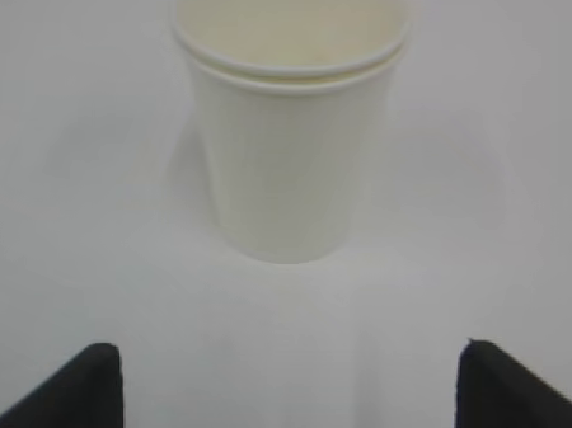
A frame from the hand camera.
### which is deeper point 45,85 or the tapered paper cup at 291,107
Point 45,85

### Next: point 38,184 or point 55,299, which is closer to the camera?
Point 55,299

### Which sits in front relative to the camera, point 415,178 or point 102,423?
Point 102,423

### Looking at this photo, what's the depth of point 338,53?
21.6 centimetres

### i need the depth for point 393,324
20.7 centimetres

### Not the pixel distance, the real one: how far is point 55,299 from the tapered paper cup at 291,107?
10.5 centimetres

